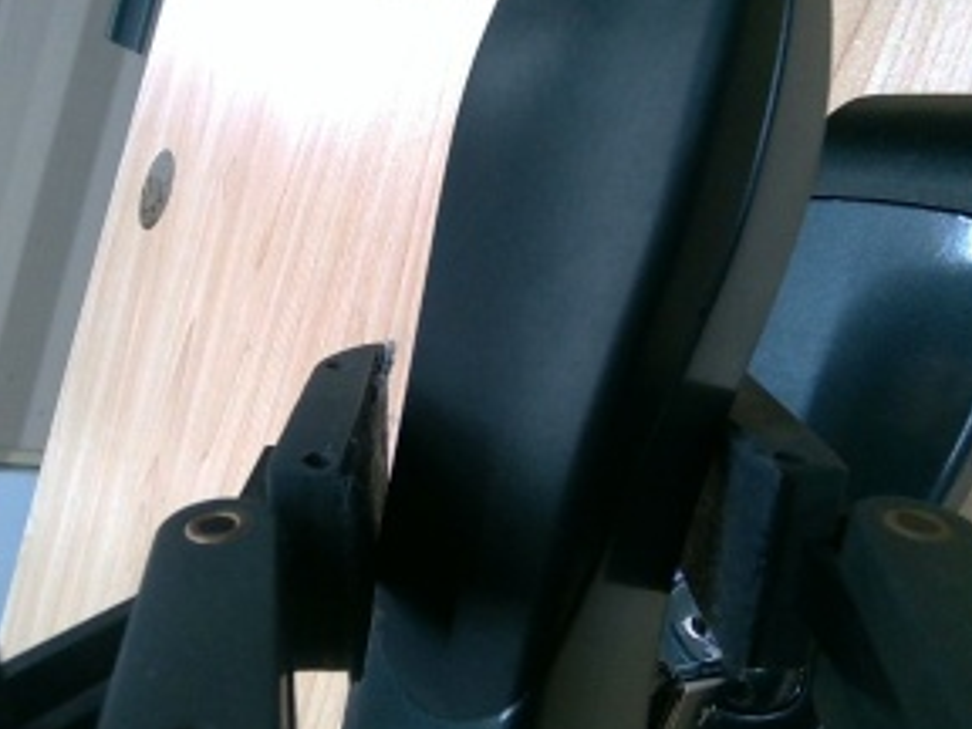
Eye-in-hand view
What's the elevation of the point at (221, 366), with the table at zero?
Its height is 0.0 cm.
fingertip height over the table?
I'd estimate 7.0 cm.
